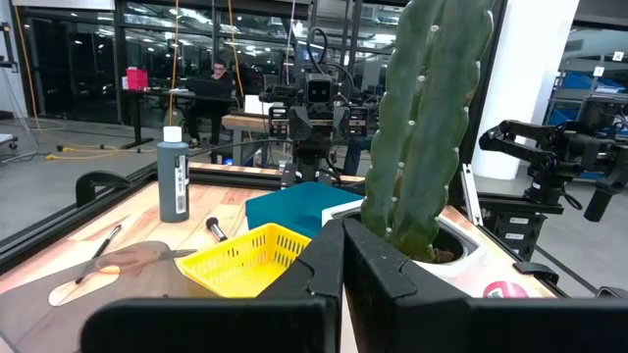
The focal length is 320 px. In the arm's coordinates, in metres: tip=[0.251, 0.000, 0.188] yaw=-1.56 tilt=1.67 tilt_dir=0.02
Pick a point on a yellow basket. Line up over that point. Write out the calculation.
Yellow basket: pixel (236, 268)
Spot straight below the gripper: below the picture
Error right in the picture ≈ -0.098 m
Error up in the picture ≈ 0.269 m
Picture right, in the arm's axes = (cos(yaw), sin(yaw)) = (cos(-1.56), sin(-1.56)) = (0.011, -1.000)
Picture up, in the arm's axes = (-sin(yaw), cos(yaw)) = (1.000, 0.011)
Move = error right · picture right + error up · picture up = -0.098 · (0.011, -1.000) + 0.269 · (1.000, 0.011) = (0.268, 0.101) m
New position = tip + move = (0.251, 0.000) + (0.268, 0.101) = (0.519, 0.101) m
Length of the move = √(0.268² + 0.101²) = 0.286 m
Lined up already (within 0.02 m)? 0.286 ≥ 0.02, so no
